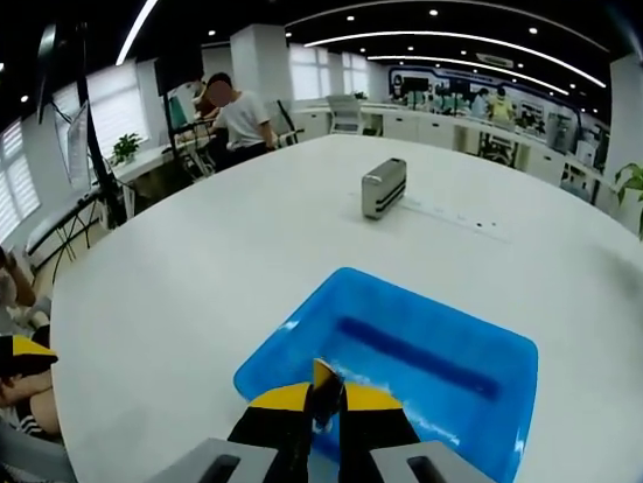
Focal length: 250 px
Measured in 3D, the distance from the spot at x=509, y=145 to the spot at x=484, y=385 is 459.8 centimeters.
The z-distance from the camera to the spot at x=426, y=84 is 352.5 centimeters.
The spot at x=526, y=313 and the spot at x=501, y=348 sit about 11.3 centimeters from each other.
